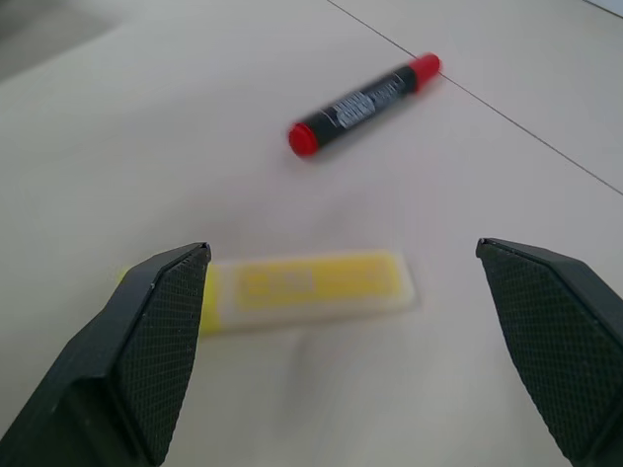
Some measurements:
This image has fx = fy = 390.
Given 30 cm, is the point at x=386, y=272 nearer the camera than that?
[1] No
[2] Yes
2
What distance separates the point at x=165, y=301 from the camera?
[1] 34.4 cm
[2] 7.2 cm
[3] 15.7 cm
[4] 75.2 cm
2
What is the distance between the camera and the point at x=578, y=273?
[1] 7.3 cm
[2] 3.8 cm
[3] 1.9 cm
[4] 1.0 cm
1
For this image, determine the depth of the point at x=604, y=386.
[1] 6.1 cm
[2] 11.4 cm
1
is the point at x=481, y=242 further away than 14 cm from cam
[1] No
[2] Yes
1
